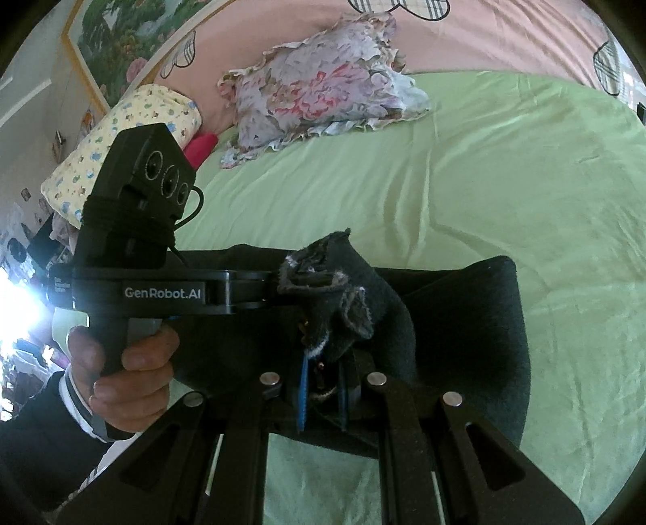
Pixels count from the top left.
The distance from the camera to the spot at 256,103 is 44.7 centimeters.
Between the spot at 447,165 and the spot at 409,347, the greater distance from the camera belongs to the spot at 447,165.
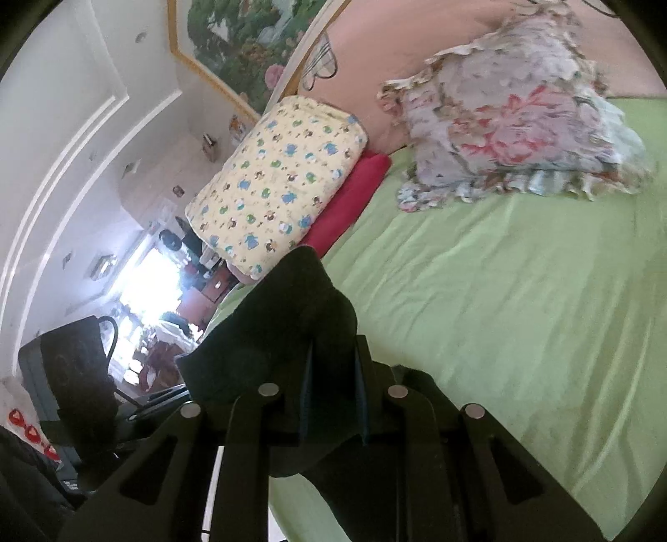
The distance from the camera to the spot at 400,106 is 45.8 centimeters.
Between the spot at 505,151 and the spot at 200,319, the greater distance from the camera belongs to the spot at 200,319.
